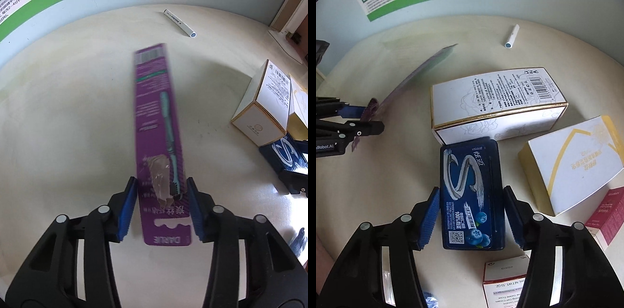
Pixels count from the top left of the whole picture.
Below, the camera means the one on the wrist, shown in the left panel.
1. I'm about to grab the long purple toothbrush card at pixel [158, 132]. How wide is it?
Something like 4 cm.
